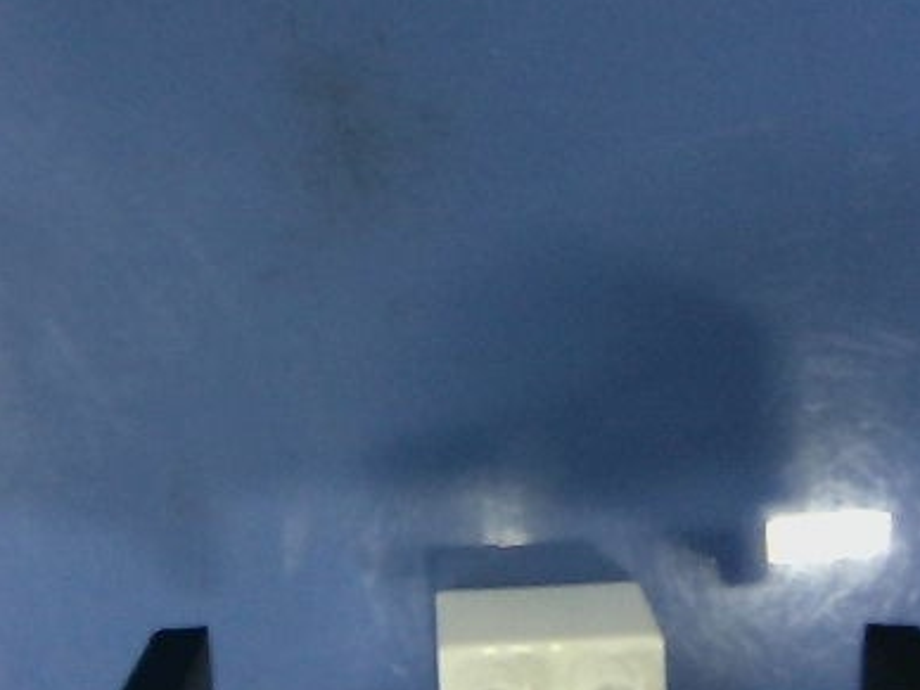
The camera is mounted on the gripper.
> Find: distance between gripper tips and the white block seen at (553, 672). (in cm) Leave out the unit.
0.5
